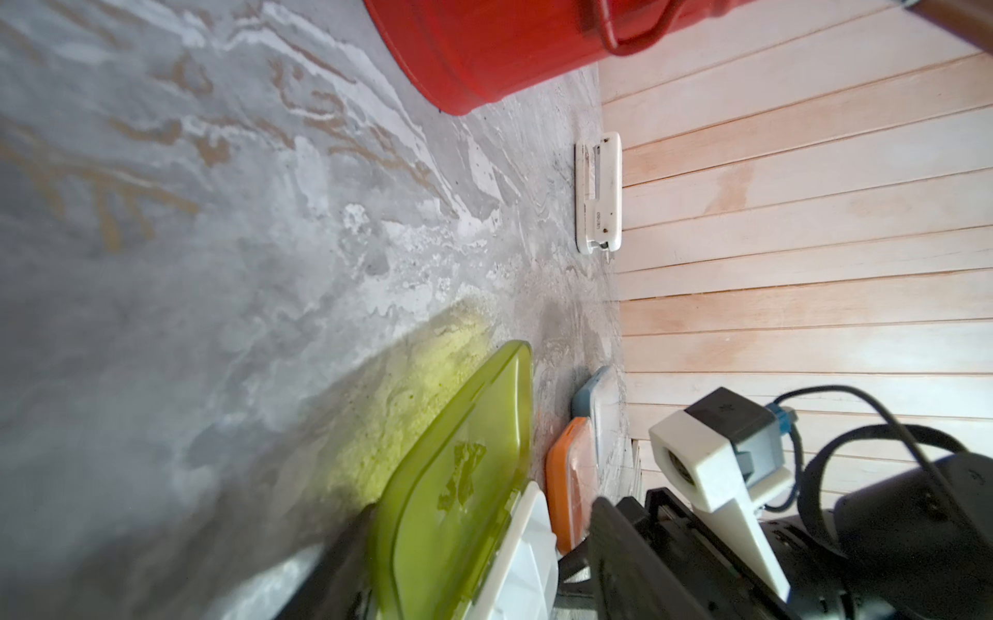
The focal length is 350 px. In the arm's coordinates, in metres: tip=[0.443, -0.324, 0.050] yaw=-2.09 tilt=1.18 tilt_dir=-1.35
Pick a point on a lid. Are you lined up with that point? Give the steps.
Lid: at (456, 483)
Going straight down, the gripper lands at: (412, 500)
Offset right in the picture ≈ 0.026 m
Offset up in the picture ≈ 0.000 m
Picture right, in the arm's axes = (cos(yaw), sin(yaw)) = (cos(-2.09), sin(-2.09)) = (-0.496, -0.868)
Picture up, in the arm's axes = (-sin(yaw), cos(yaw)) = (0.868, -0.496)
Move = offset right × picture right + offset up × picture up = 0.026 × (-0.496, -0.868) + 0.000 × (0.868, -0.496) = (-0.013, -0.023) m
New position = tip + move = (0.443, -0.324) + (-0.013, -0.023) = (0.430, -0.347) m
Distance to move = √((-0.013)² + (-0.023)²) = 0.026 m
Lined up (within 0.02 m)? 0.026 ≥ 0.02, so no
